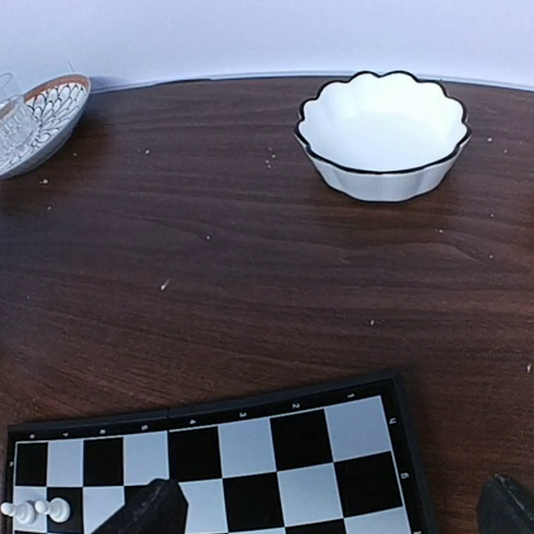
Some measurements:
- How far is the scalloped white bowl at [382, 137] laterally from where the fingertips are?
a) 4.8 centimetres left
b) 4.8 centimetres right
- b) 4.8 centimetres right
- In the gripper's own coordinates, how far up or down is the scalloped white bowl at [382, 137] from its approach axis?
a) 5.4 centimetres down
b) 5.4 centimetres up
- b) 5.4 centimetres up
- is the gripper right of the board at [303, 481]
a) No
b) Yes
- b) Yes
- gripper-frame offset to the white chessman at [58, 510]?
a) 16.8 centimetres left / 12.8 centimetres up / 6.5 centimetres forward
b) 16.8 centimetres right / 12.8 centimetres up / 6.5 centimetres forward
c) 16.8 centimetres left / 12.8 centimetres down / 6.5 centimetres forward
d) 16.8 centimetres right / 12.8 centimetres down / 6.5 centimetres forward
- c) 16.8 centimetres left / 12.8 centimetres down / 6.5 centimetres forward
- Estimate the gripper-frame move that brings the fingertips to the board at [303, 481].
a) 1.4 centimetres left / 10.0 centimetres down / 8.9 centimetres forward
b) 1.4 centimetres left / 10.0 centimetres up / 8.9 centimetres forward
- a) 1.4 centimetres left / 10.0 centimetres down / 8.9 centimetres forward
